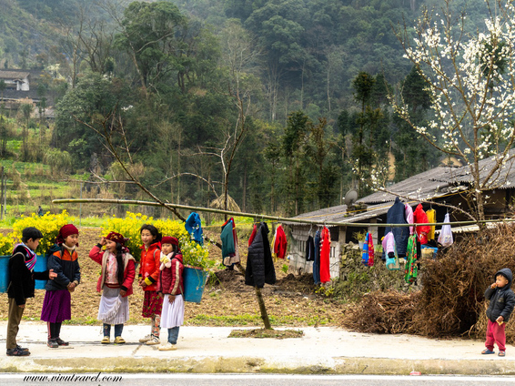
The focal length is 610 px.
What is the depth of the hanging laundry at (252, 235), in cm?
877.3
